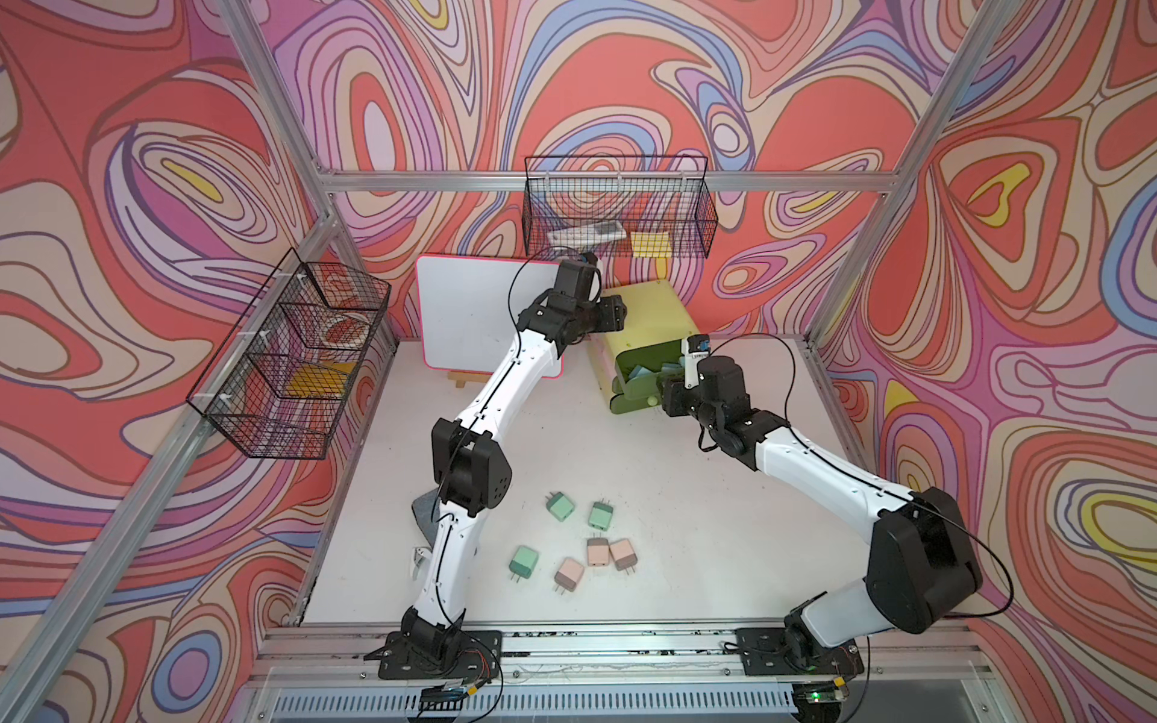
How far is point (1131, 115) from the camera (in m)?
0.537
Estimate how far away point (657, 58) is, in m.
0.773
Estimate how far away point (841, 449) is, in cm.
101.3
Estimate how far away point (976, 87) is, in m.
0.752
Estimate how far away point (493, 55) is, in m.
0.772
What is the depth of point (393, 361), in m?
1.210
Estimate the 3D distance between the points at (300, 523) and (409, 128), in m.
0.801
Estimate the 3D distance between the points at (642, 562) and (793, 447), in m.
0.418
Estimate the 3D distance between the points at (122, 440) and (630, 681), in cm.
79.4
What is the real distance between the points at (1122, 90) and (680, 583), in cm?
92.7
